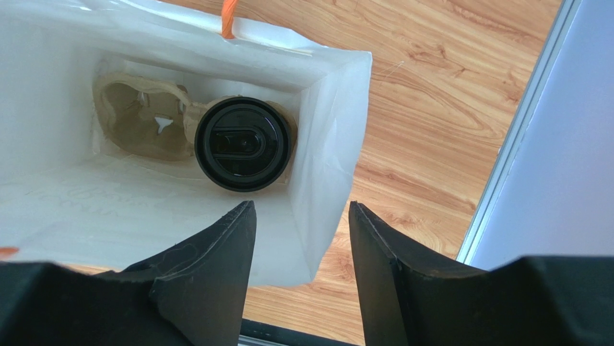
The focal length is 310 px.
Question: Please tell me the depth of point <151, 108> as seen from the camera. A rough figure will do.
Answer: The depth is 38 cm.

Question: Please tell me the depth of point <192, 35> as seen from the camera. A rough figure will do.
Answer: The depth is 19 cm.

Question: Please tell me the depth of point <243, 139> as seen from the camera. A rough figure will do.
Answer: The depth is 28 cm.

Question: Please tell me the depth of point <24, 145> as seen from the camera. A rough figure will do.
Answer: The depth is 22 cm.

